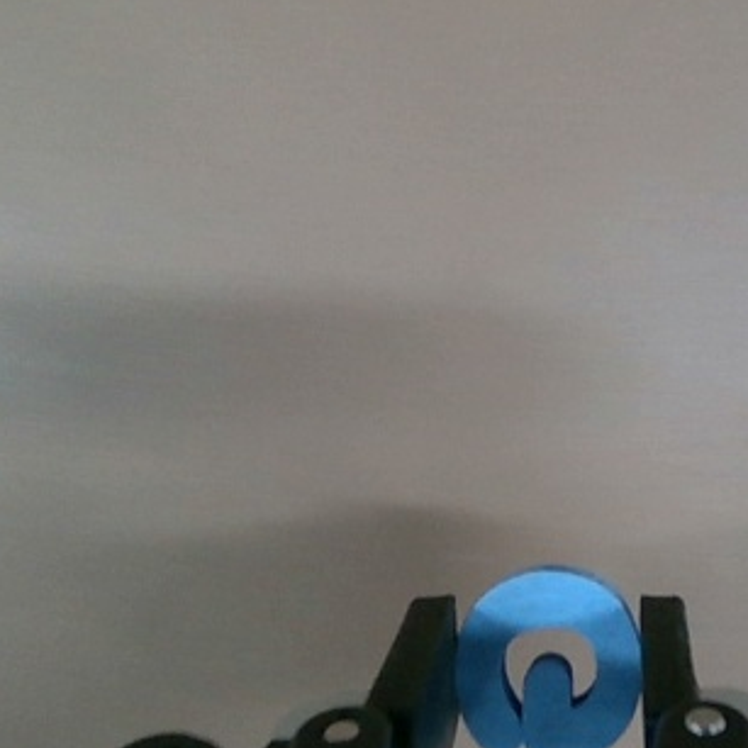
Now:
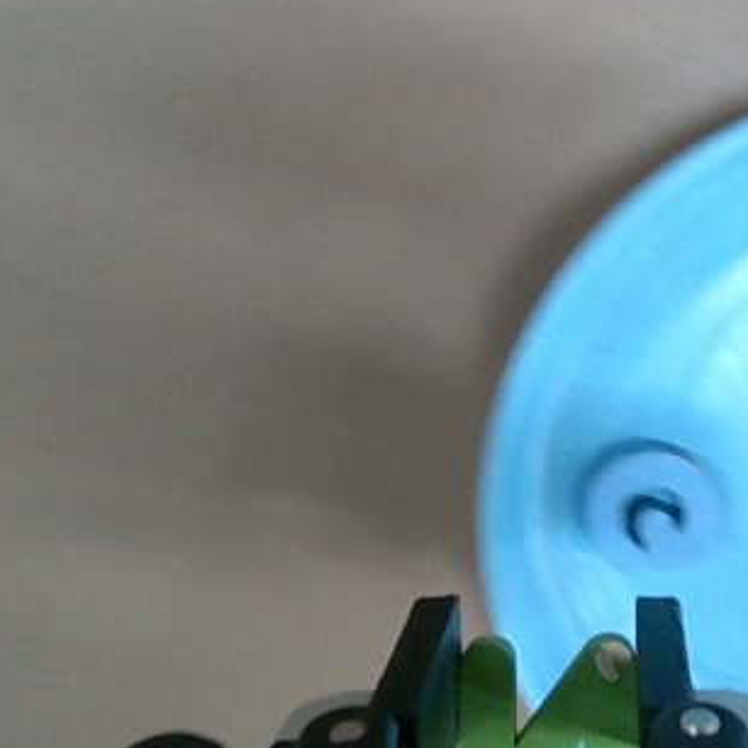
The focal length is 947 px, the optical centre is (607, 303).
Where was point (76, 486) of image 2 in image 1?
out of view
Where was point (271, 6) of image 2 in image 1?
out of view
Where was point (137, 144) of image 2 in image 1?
out of view
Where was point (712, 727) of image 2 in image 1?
on the gripper
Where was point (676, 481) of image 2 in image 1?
out of view
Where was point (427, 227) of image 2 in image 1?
out of view
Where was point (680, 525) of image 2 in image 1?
out of view
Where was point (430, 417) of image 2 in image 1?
out of view
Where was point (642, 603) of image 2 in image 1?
on the gripper
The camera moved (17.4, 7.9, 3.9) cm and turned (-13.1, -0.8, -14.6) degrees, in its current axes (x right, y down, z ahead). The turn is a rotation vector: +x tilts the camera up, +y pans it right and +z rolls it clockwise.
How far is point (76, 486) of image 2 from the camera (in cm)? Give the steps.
Same point in image 1: out of view, so can't triangulate
Estimated depth ≈ 22.7 cm
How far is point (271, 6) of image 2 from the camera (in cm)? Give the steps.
Same point in image 1: out of view, so can't triangulate
Estimated depth ≈ 20.9 cm
